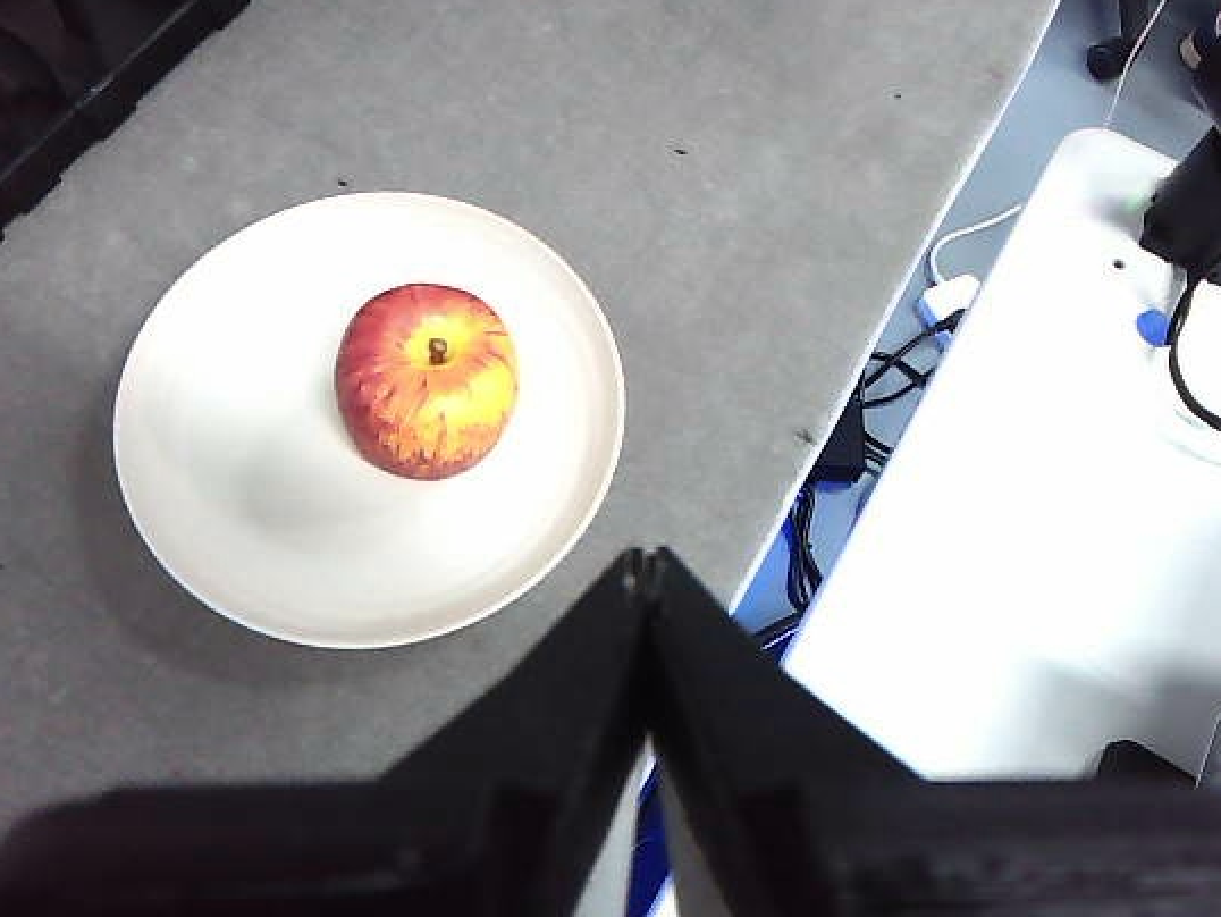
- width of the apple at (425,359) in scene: 0.071 m
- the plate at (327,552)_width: 0.204 m
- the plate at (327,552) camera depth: 0.411 m
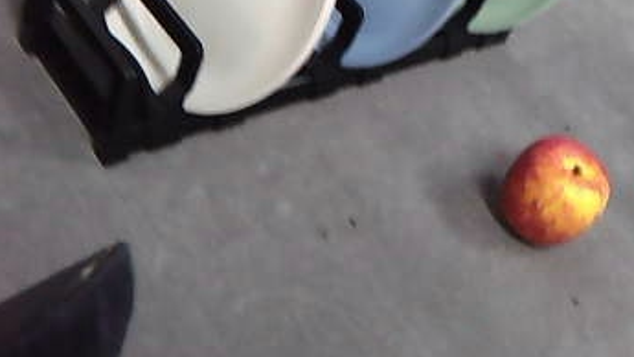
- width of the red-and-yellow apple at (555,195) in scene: 0.080 m
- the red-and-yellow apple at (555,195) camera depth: 0.568 m
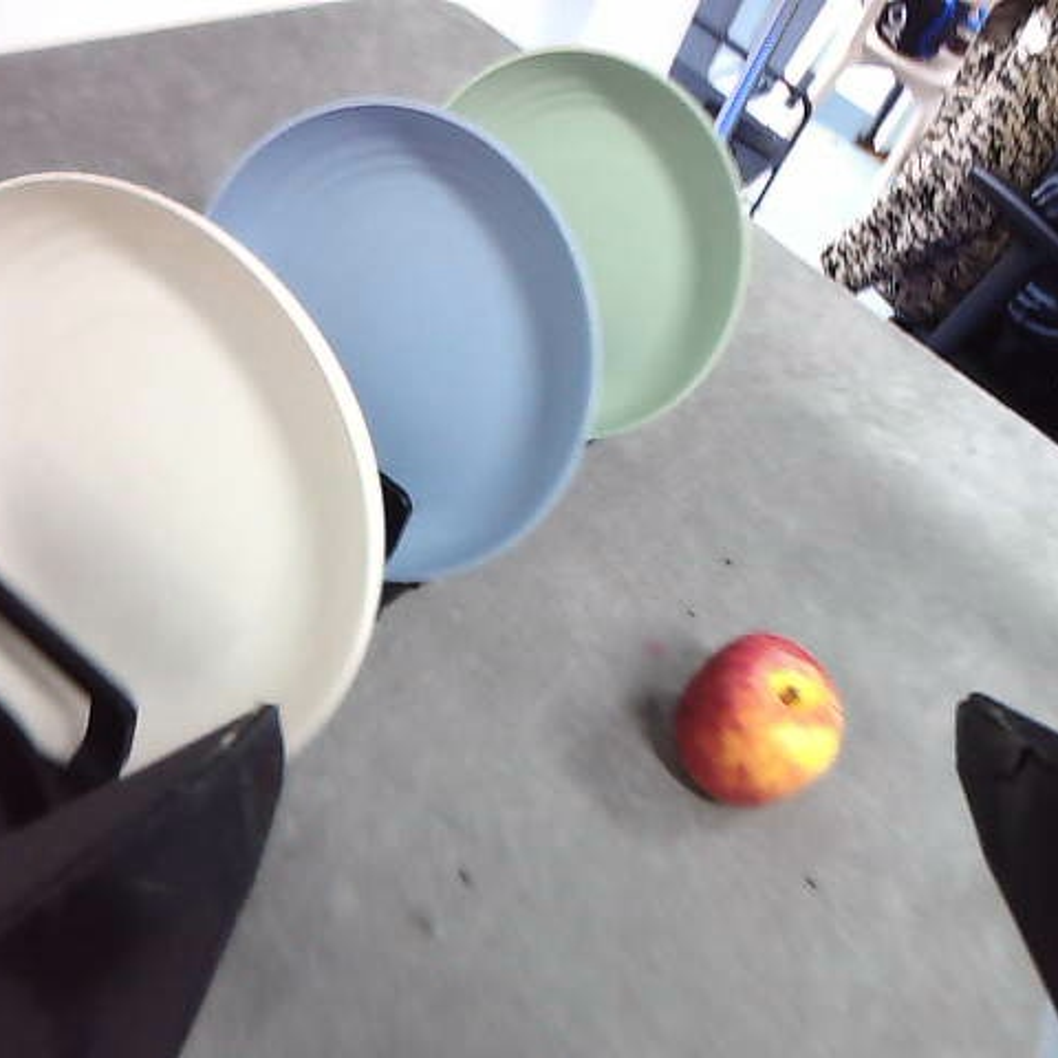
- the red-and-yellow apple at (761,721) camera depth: 0.438 m
